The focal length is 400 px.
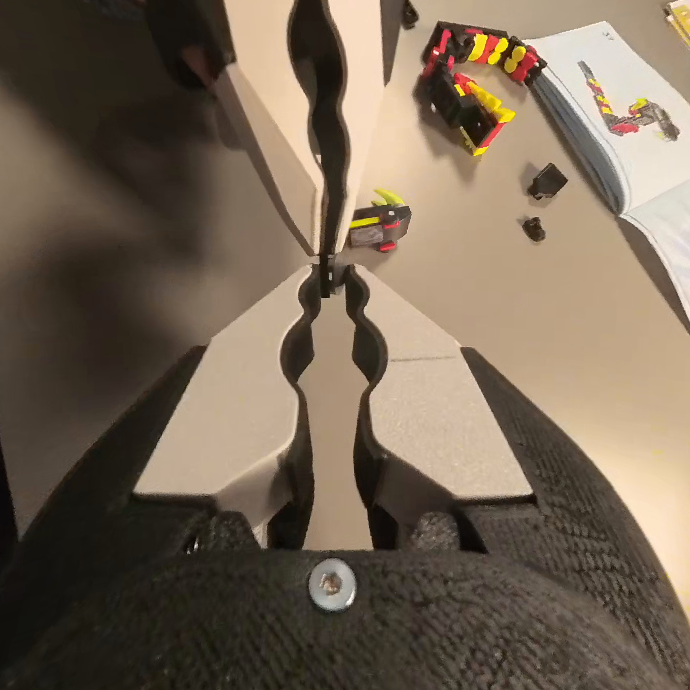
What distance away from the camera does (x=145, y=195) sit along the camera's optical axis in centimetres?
17.9

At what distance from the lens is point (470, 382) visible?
88 millimetres

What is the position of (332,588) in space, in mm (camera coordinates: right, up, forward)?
(-2, -32, 57)

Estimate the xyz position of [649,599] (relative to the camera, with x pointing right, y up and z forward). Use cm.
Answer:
(3.9, -3.2, 5.7)

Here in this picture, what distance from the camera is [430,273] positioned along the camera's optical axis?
0.212 m

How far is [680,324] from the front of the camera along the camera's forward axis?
0.830 ft

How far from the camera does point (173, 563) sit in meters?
0.055

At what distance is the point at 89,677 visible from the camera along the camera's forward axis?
1.82 inches

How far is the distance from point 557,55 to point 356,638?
1.118ft

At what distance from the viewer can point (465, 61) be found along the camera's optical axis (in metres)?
0.240

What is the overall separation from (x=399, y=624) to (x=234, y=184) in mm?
191

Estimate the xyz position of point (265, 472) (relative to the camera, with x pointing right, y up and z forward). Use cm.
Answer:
(-1.4, -2.1, 7.0)

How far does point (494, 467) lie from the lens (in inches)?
2.81

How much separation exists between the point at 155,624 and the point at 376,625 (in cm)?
2.6

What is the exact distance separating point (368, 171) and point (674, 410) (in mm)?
221

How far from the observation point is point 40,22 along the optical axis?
0.581 ft
